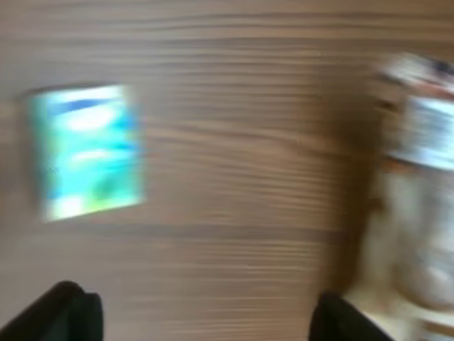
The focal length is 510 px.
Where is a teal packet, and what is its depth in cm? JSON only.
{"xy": [83, 121], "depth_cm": 29.6}
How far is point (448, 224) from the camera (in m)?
0.309
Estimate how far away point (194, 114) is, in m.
0.353
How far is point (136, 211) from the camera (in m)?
0.341
